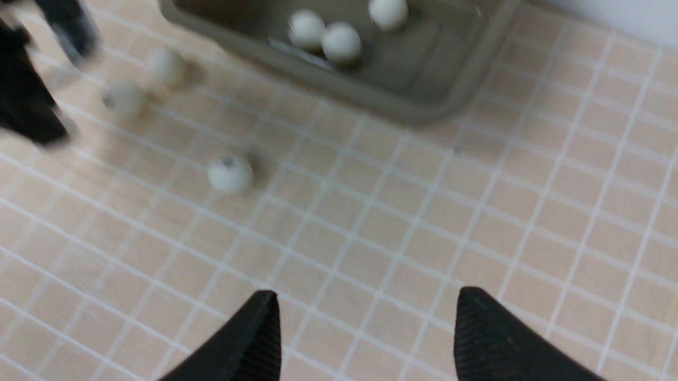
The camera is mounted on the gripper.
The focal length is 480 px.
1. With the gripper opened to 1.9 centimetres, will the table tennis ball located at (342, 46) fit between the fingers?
No.
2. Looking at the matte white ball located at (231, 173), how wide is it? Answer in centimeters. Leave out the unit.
4.0
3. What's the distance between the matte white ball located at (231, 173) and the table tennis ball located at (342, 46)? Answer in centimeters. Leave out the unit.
17.1
